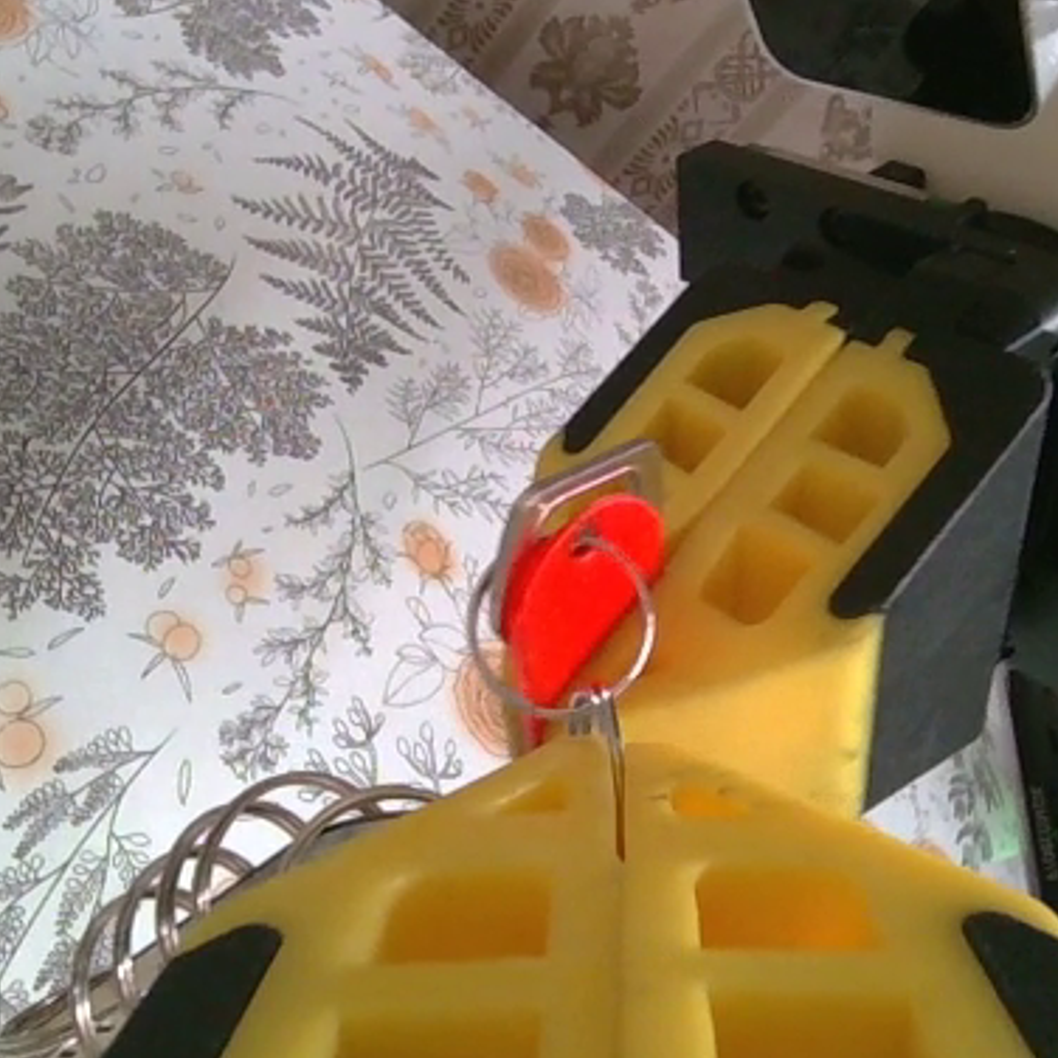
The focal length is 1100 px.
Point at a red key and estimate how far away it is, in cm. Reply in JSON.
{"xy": [569, 592], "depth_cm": 11.5}
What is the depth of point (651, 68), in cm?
63.7
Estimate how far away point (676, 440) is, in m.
0.139
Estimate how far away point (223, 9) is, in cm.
47.9
